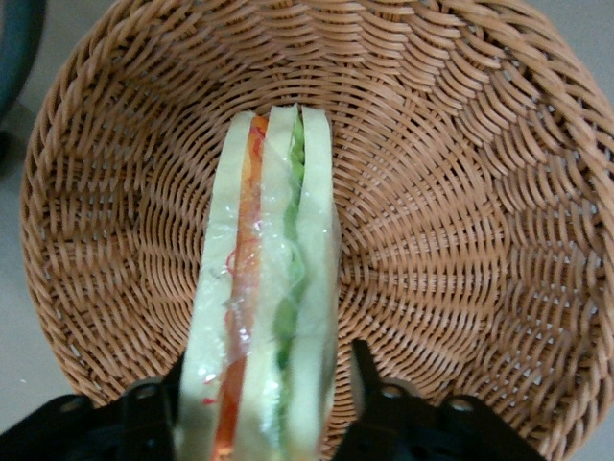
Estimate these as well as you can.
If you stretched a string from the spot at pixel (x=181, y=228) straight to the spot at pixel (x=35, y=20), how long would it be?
0.150 metres

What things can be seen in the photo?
Wrapped sandwich, wicker basket, black gripper, grey surface

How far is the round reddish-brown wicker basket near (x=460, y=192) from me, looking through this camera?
0.187 metres

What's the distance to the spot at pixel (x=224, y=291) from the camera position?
0.129 metres

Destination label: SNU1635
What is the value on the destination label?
The destination label is SNU1635.

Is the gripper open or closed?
The gripper is partly open, with its fingers on either side of the sandwich.

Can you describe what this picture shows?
A wrapped white-bread sandwich with orange and green fillings is at a black gripper's fingers, above a round woven basket on a grey surface.

